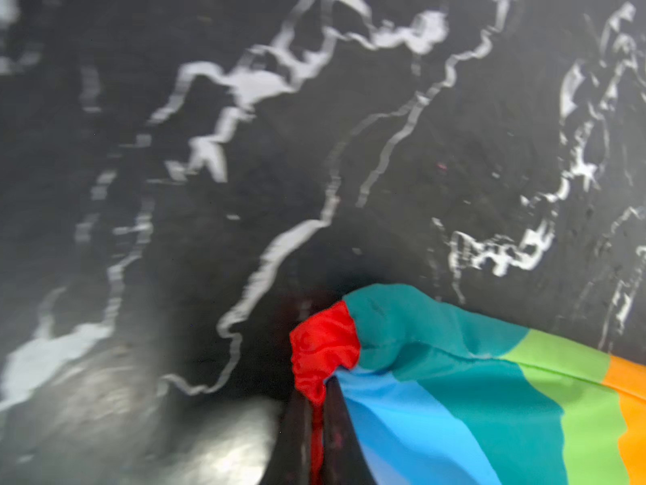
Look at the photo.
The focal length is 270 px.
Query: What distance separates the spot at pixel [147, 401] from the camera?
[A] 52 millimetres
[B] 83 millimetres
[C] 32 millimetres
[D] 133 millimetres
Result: B
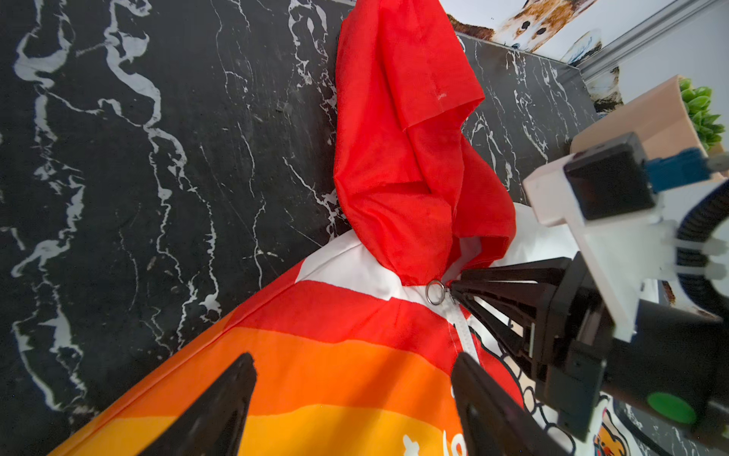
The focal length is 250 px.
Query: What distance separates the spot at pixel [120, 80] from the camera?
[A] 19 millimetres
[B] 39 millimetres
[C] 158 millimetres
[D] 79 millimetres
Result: C
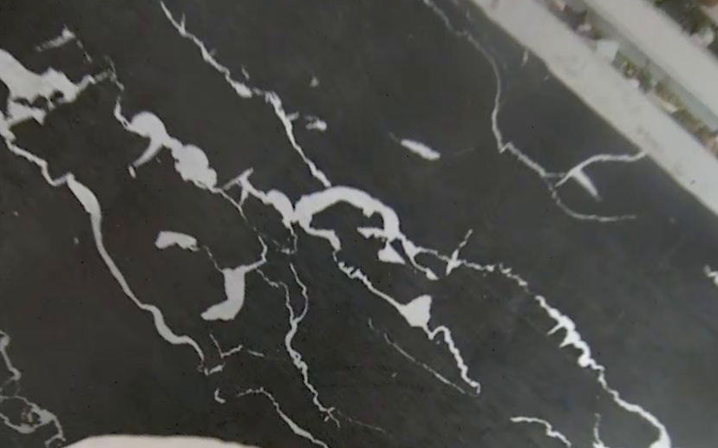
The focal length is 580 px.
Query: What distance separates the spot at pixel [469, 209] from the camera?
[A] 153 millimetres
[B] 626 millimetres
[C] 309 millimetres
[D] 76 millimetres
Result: A
